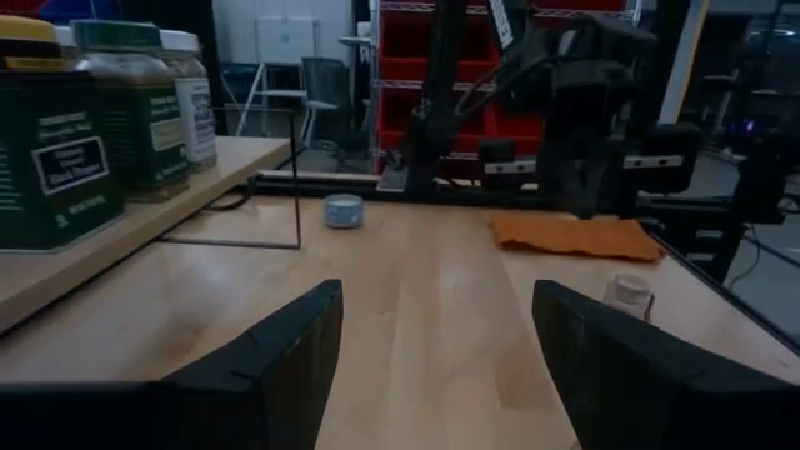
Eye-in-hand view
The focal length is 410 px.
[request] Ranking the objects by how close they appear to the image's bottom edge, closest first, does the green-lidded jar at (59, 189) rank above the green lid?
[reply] yes
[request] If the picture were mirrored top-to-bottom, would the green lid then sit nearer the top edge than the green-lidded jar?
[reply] no
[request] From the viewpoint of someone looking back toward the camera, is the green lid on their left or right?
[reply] right
